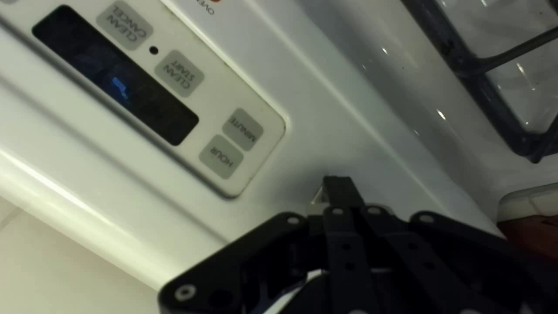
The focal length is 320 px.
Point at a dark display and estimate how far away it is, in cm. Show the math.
Pixel: (64, 32)
Edges: (103, 90), (129, 58)
Apparent size = sqrt((129 - 103)**2 + (90 - 58)**2) = 41 px
Real size ~ 1.8 cm
Depth = focal length * real size / apparent size = 320 * 1.8 / 41 = 14.0 cm
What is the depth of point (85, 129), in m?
0.13
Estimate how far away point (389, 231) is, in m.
0.11
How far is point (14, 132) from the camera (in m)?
0.12
